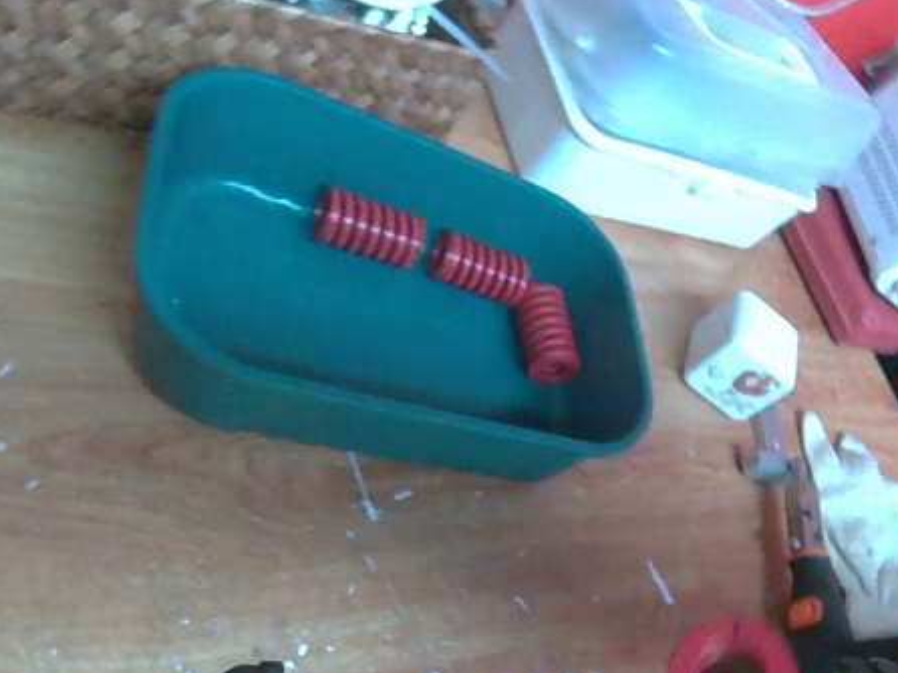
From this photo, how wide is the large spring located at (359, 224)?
0.027 m
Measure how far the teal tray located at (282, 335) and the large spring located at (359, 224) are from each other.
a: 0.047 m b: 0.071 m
b
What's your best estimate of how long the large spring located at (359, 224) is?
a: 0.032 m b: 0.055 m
b
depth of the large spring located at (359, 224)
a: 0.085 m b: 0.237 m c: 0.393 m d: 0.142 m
c
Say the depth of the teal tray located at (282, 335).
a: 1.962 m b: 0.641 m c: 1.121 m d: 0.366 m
d
